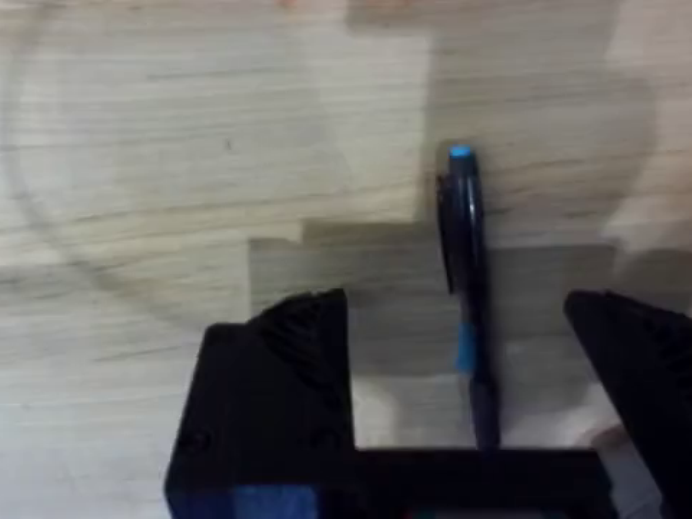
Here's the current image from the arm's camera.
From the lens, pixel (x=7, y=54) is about 0.184 m away.
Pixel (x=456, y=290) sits 0.207 m from the camera.
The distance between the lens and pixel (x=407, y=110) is 0.187 m.
